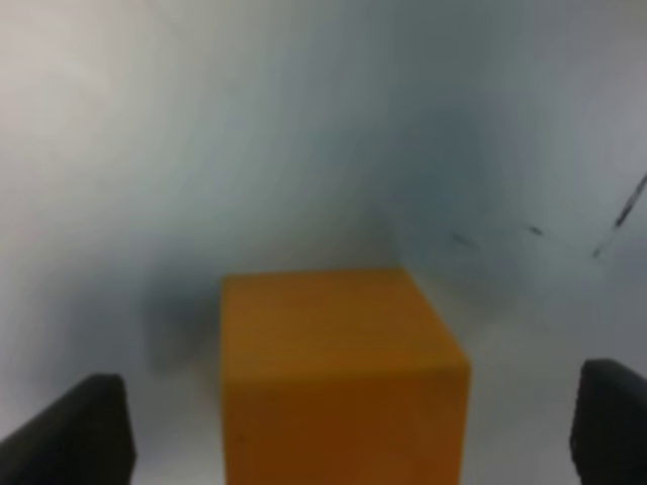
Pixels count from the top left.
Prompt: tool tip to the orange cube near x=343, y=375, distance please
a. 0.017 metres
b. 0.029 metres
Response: b

